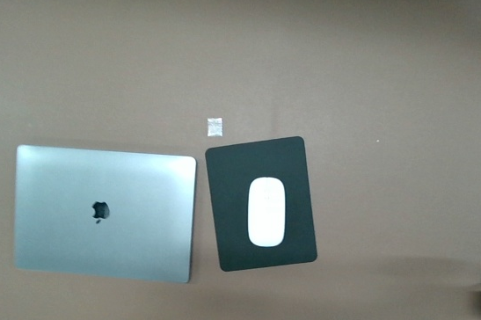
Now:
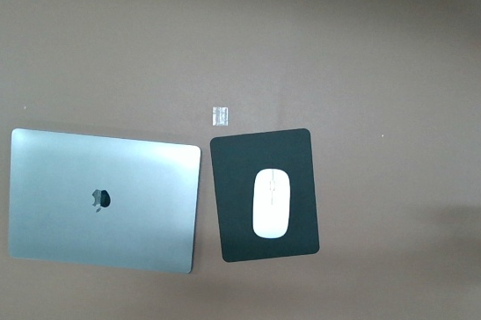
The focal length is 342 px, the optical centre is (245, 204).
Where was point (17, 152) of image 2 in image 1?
[22, 168]
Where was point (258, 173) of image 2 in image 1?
[253, 182]
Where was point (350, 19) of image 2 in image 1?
[340, 27]
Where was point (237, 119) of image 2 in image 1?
[231, 129]
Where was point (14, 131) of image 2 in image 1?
[19, 147]
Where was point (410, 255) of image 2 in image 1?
[411, 262]
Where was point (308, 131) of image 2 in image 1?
[302, 139]
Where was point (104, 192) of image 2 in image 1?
[103, 204]
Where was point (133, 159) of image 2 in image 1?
[130, 171]
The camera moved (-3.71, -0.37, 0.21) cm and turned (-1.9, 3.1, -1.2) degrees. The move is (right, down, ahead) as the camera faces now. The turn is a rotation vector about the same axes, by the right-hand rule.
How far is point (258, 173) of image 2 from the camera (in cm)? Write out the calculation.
Match in image 1: (253, 182)
Lens distortion: small
Corrected for the turn = (253, 182) rotated by (1.9, -3.1, 1.2) degrees = (235, 171)
Disparity in x = 235 - 258 = -23 px
Pixels from centre = 235 - 245 = -10 px
Depth = (focal length · move right - pixels from centre · move ahead) / disparity = (342 · (-3.71) - (-10) · 0.21) / (-23) = (-1268.82 - (-2.1)) / (-23) = -1266.72 / (-23) = 55.1 cm
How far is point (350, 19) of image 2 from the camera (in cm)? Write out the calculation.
Match in image 1: (340, 27)
Lens distortion: small
Corrected for the turn = (340, 27) rotated by (1.9, -3.1, 1.2) degrees = (326, 17)
Disparity in x = 326 - 350 = -24 px
Pixels from centre = 326 - 245 = 81 px
Depth = (focal length · move right - pixels from centre · move ahead) / disparity = (342 · (-3.71) - 81 · 0.21) / (-24) = (-1268.82 - 17.01) / (-24) = -1285.83 / (-24) = 53.6 cm
